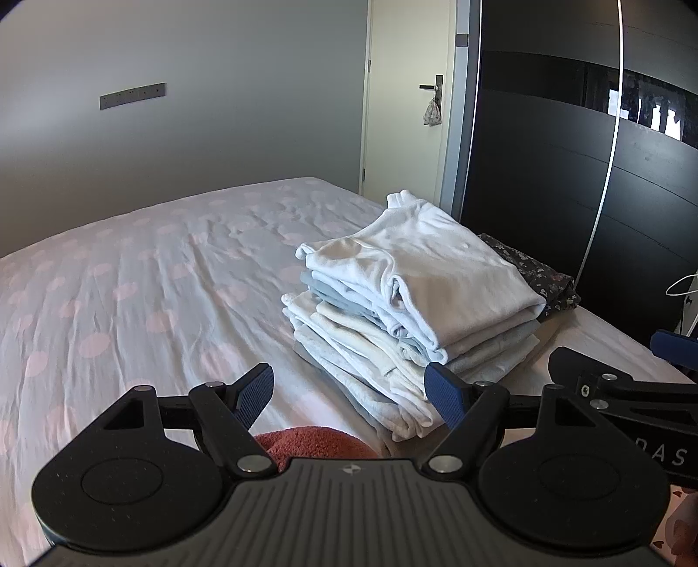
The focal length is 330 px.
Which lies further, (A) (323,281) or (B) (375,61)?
(B) (375,61)

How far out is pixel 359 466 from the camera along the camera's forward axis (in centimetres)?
6.0

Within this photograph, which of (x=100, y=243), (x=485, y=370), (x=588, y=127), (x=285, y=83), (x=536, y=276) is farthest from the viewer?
(x=285, y=83)

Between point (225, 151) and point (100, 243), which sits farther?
point (225, 151)

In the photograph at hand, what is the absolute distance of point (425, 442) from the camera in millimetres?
352

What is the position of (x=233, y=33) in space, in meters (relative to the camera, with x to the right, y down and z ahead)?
(-0.776, -1.711, 1.558)

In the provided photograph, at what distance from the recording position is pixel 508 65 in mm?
1275

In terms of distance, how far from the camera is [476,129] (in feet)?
5.246

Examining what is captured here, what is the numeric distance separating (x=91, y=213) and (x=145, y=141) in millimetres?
600

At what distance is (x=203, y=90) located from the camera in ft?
5.529

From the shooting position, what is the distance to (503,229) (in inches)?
66.72

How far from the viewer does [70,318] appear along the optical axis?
48.8cm

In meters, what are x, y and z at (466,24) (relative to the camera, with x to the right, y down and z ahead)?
(0.648, -1.495, 1.283)

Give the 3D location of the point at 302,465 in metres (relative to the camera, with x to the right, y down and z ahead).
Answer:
(-0.010, 0.036, 0.060)

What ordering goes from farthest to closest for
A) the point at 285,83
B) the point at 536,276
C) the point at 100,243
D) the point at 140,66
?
the point at 285,83 → the point at 140,66 → the point at 100,243 → the point at 536,276

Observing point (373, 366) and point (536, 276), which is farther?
point (536, 276)

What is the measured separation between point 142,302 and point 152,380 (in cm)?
22.5

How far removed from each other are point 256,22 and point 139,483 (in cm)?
248.3

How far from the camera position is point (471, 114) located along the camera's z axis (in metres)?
1.575

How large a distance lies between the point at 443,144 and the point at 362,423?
185.9 centimetres

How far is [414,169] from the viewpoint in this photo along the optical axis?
2104mm

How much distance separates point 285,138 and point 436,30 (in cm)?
129.5

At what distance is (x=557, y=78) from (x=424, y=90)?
0.885 meters
